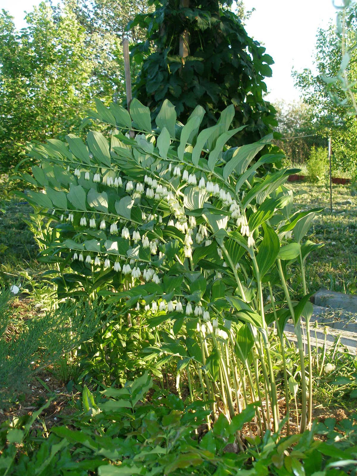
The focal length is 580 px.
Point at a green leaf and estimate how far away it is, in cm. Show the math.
Position in the image: (267, 251)
Edge pixels: (261, 279), (272, 228)
Size in pixels = sqrt((272 - 261)^2 + (279 - 228)^2) = 52 px
True size: about 14.0 cm
Depth = focal length * true size / size in pixels = 580 * 14.0 / 52 = 156.2 cm
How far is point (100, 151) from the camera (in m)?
1.622
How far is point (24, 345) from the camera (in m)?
1.697
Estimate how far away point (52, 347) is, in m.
1.760
